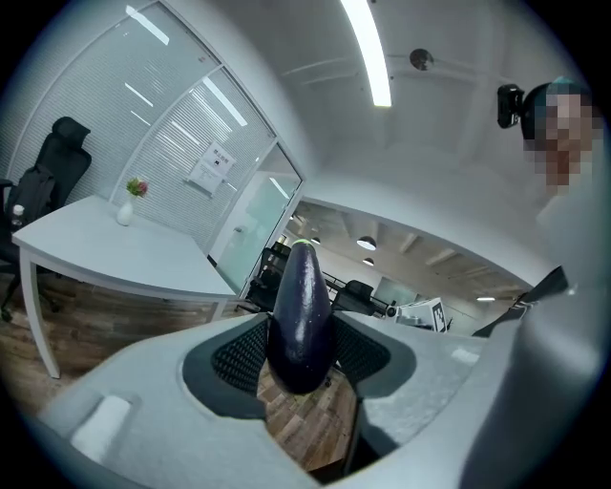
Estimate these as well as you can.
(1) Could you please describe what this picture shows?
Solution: A fisheye view of a bright office shows a gripper holding a dark purple eggplant, with a white desk, black chairs, glass partitions and a person whose face is pixelated at the right.
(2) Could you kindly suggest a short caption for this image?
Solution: Gripper holding an eggplant in an office
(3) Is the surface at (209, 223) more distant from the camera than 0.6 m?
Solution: yes
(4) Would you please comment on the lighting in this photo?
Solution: The room is brightly lit by white ceiling lights, while the corners of the image are black.
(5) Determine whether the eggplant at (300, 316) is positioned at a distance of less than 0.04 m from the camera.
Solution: no
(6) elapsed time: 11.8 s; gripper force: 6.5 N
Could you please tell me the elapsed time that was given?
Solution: 11.8 s
